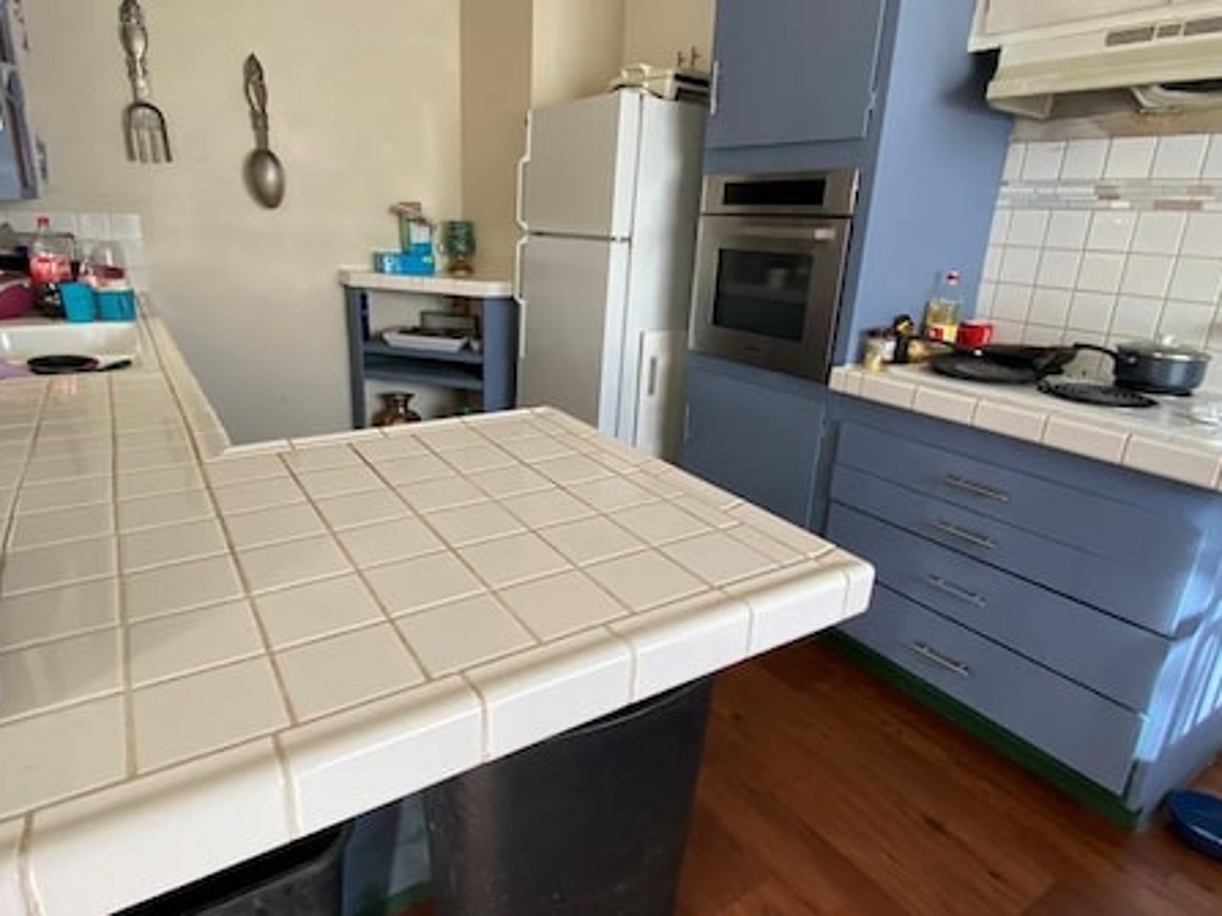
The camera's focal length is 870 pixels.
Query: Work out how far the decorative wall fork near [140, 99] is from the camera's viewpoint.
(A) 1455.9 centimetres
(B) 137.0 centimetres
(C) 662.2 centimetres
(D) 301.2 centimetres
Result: (D)
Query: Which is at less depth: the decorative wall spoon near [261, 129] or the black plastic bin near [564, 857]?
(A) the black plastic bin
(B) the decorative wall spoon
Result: (A)
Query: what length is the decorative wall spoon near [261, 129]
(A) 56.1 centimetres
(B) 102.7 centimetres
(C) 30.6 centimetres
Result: (A)
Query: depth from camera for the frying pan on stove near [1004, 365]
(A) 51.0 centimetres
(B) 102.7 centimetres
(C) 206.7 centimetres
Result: (C)
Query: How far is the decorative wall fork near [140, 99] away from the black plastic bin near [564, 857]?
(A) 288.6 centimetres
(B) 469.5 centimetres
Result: (A)
